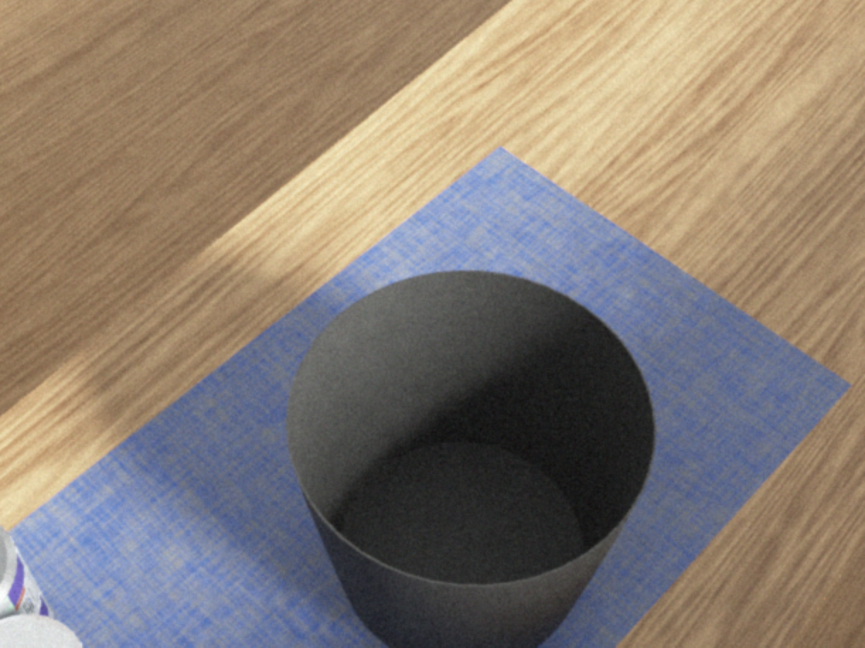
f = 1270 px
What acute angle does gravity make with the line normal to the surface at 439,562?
about 0°
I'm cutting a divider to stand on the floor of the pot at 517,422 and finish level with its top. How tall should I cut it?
about 16.6 cm
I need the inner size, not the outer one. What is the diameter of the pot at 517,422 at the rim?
about 20.1 cm
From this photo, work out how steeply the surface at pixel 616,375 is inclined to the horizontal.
about 84°
